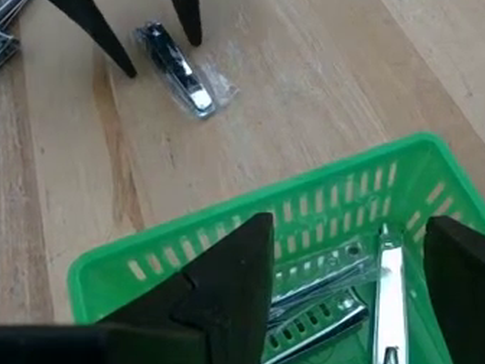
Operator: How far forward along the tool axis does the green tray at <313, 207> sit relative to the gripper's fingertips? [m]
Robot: 0.073 metres
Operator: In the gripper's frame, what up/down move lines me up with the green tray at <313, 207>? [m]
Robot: 0.032 metres down
